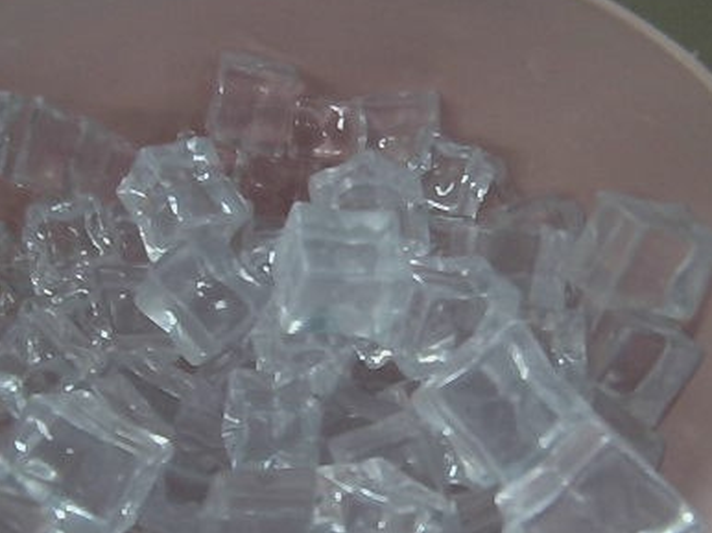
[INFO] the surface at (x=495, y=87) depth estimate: 22.7 cm
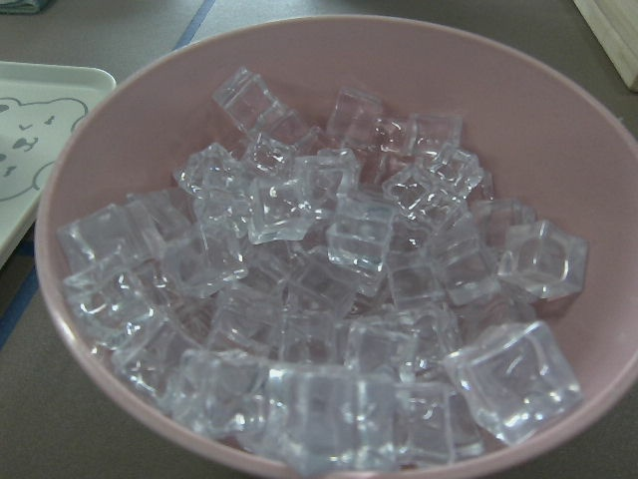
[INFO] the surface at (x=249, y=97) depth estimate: 22.1 cm
